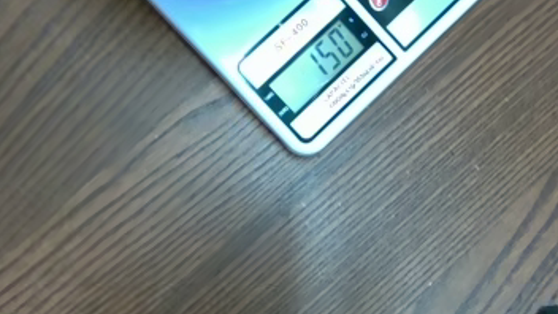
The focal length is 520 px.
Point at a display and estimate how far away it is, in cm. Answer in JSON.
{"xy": [333, 49], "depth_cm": 26.9}
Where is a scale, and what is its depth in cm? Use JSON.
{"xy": [308, 19], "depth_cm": 26.8}
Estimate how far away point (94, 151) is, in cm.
27.7
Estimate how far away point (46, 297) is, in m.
0.27
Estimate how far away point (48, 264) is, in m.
0.27
